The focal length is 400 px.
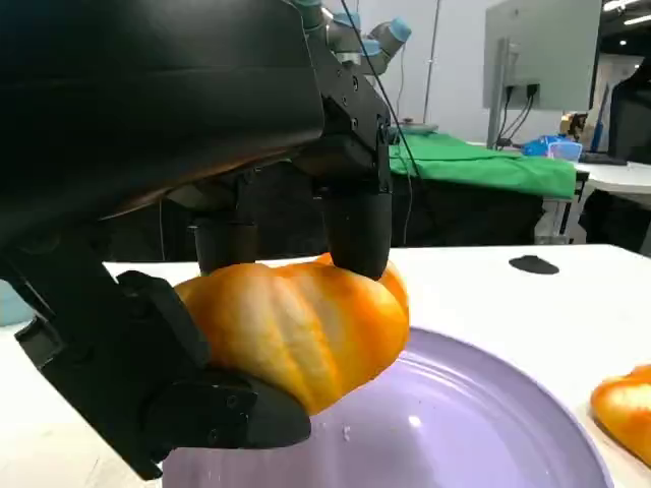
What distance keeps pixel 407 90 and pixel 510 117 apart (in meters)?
0.738

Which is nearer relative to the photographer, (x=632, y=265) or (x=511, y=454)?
(x=511, y=454)

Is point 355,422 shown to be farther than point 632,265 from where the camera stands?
No

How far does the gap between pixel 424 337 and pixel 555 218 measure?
0.703 metres

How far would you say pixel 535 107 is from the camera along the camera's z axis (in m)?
1.246

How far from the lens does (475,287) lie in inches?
17.59

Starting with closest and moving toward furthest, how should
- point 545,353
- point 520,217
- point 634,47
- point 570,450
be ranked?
point 570,450, point 545,353, point 520,217, point 634,47

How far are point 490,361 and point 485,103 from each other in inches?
57.86

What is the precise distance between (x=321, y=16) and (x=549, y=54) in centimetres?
65.9

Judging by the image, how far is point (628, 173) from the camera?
1.096 metres

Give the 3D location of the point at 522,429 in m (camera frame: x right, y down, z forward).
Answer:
(0.109, 0.105, 0.226)

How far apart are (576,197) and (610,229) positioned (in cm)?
72.3

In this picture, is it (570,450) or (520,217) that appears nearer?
(570,450)

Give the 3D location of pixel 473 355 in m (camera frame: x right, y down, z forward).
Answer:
(0.097, 0.075, 0.271)

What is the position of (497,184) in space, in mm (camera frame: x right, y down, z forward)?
(332, -122, 794)

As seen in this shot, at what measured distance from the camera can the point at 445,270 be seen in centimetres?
49.1

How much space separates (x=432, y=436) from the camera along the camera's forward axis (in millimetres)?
226

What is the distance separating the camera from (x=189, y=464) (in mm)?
178

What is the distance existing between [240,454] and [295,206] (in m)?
0.570

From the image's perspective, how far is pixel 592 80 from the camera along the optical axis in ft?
3.359

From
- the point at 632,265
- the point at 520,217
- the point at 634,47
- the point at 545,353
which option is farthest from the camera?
the point at 634,47

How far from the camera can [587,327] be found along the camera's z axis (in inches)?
14.55

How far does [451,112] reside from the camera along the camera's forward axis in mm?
2073
